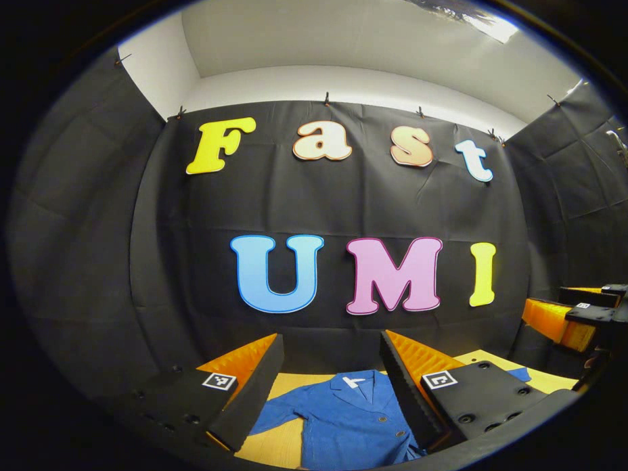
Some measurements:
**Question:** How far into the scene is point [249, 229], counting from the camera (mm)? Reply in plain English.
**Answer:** The distance from the camera to point [249, 229] is 787 mm.

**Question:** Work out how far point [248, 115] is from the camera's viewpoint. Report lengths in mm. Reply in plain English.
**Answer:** The camera sees point [248, 115] at a depth of 821 mm.

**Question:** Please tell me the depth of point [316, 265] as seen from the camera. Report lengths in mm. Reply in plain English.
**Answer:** The distance from the camera to point [316, 265] is 770 mm.

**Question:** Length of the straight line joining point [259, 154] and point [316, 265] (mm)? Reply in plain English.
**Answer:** The 3D distance between point [259, 154] and point [316, 265] comes to 548 mm.

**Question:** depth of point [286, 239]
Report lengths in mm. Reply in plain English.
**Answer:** Along the camera's viewing axis, point [286, 239] is 780 mm out.

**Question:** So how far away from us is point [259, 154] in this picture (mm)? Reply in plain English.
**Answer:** The estimated depth of point [259, 154] from the camera is 804 mm.

